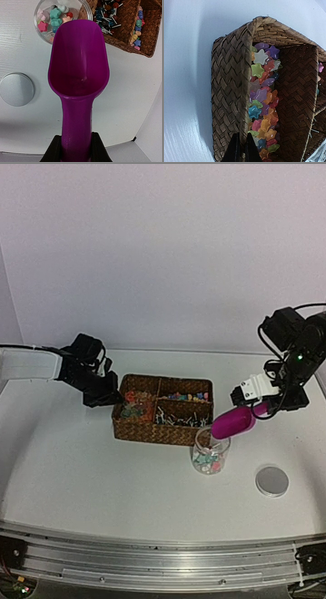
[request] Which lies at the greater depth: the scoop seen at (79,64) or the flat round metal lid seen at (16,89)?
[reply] the flat round metal lid
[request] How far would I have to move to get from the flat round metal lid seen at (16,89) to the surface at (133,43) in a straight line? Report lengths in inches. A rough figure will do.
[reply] approximately 13 inches
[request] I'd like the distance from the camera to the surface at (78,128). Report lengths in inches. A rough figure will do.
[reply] approximately 3 inches
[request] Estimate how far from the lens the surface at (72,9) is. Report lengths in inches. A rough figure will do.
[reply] approximately 9 inches
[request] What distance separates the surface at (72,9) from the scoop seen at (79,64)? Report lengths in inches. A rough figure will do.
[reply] approximately 6 inches
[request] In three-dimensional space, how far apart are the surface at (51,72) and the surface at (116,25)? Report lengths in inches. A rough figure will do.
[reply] approximately 9 inches
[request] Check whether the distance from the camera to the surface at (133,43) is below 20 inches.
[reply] yes
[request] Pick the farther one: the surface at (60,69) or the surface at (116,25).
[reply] the surface at (116,25)
